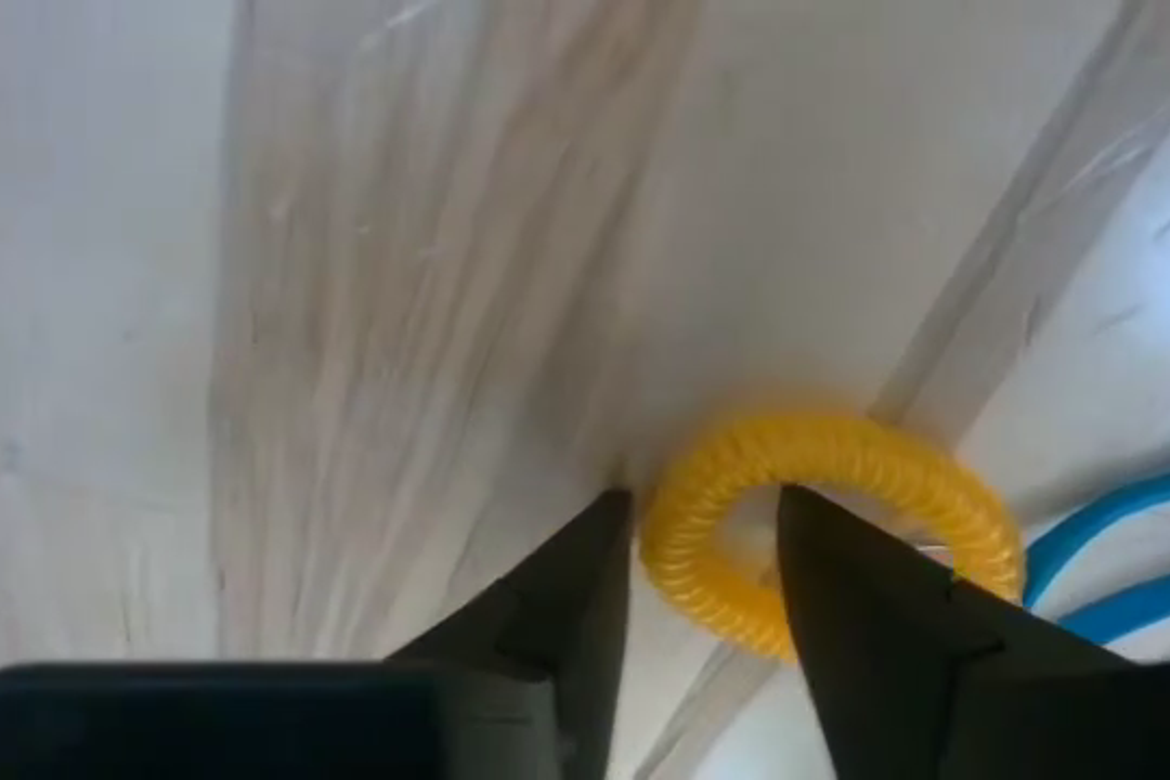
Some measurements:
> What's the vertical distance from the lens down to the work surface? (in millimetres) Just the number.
80
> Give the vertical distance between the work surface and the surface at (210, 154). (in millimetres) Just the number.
0
